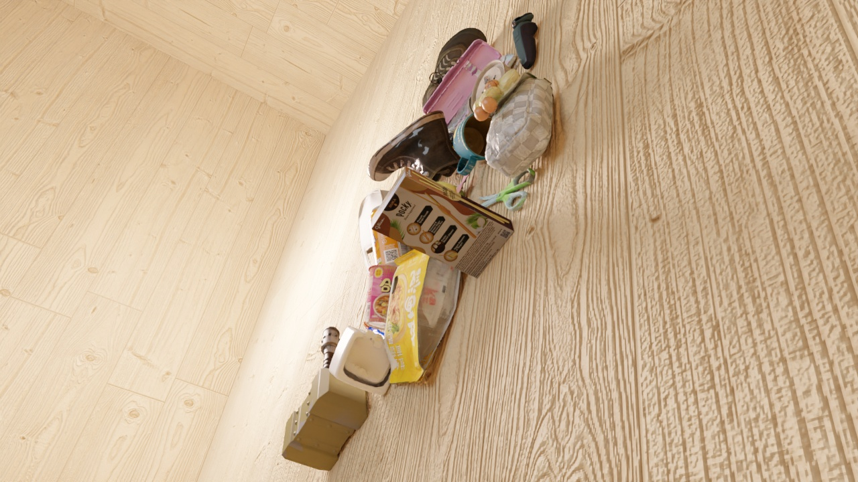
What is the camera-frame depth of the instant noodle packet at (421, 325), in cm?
103.0
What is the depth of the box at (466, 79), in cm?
129.3
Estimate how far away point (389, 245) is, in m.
1.218
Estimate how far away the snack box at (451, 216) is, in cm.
91.9
